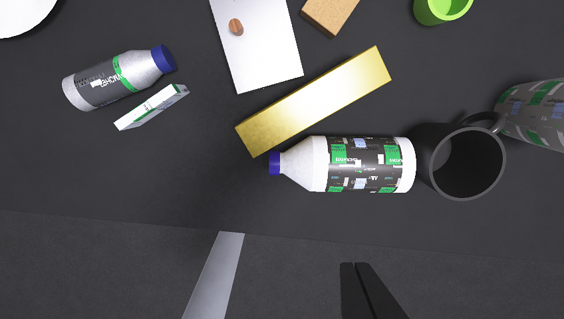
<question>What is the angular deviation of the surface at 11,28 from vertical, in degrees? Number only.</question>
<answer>63</answer>
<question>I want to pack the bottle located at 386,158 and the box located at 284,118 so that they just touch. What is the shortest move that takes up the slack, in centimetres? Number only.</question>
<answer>0.9</answer>
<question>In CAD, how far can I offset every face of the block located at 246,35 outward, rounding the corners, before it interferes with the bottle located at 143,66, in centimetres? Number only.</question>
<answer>6.7</answer>
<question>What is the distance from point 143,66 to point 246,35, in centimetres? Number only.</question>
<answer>12.2</answer>
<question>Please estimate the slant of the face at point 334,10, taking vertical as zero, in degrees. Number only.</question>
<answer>90</answer>
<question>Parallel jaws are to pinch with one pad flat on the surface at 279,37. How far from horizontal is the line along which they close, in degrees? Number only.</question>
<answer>90</answer>
